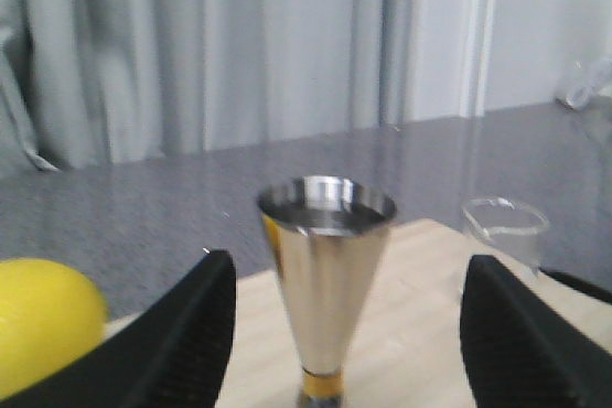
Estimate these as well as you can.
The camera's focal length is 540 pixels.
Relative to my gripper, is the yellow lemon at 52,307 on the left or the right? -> left
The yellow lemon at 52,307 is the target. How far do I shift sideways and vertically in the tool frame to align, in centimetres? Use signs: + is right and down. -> -11.9, 6.9
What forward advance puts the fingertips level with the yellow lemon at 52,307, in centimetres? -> 8.5
